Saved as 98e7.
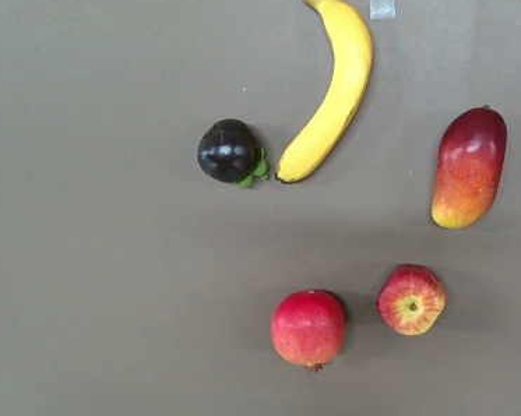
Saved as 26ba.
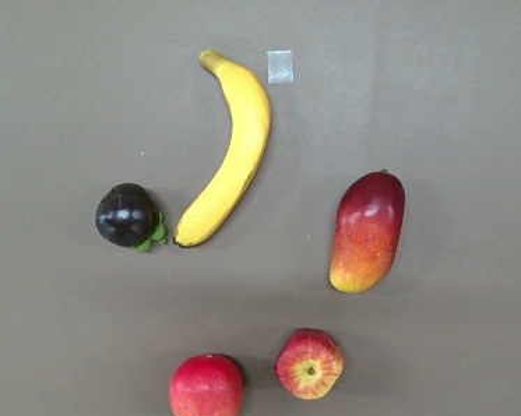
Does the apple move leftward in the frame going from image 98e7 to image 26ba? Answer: Yes
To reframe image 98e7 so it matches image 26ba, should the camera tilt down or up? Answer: Up
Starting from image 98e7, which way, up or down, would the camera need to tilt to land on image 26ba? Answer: Up
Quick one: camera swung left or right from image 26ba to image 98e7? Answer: Left
